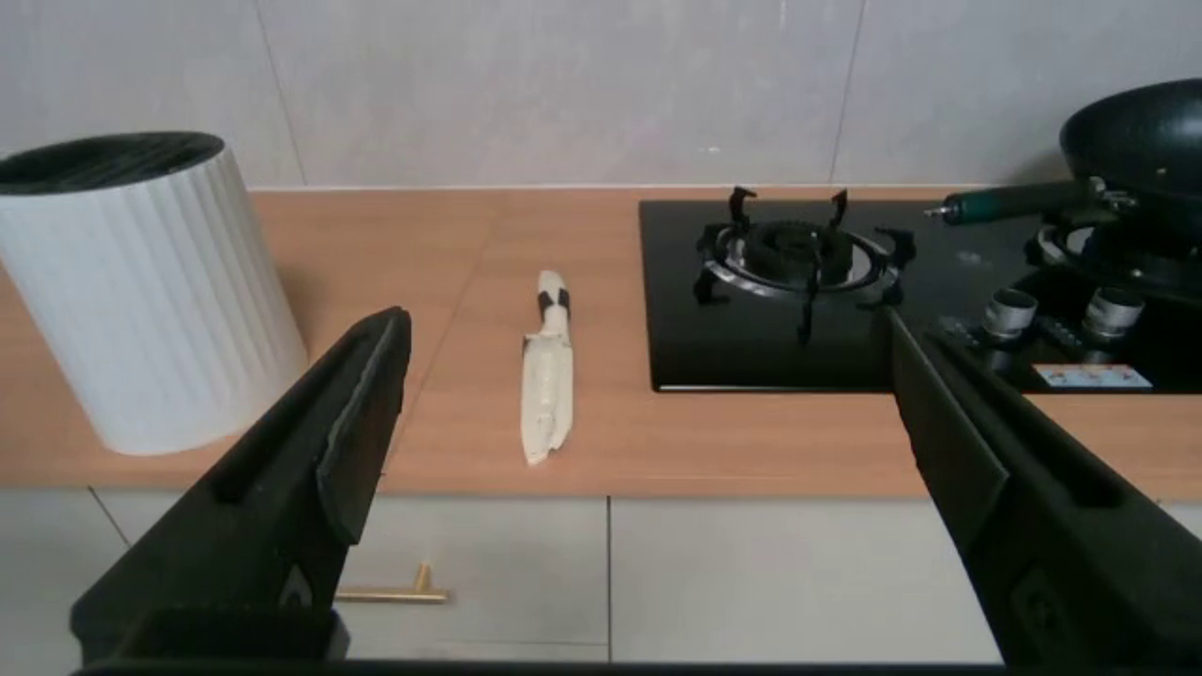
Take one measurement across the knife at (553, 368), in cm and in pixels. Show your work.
Actual size ≈ 4.4 cm
Edges: (523, 368), (573, 368)
Size in pixels = 573 − 523 = 50 px
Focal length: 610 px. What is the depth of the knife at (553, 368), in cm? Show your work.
Depth = focal length × actual size ÷ size in pixels = 610 × 4.4 ÷ 50 = 53.7 cm
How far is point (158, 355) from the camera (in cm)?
41.2
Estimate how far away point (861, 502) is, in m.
0.48
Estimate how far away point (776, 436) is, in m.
0.47
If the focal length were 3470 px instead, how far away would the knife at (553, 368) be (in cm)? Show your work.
Depth = focal length × actual size ÷ size in pixels = 3470 × 4.4 ÷ 50 = 305.4 cm
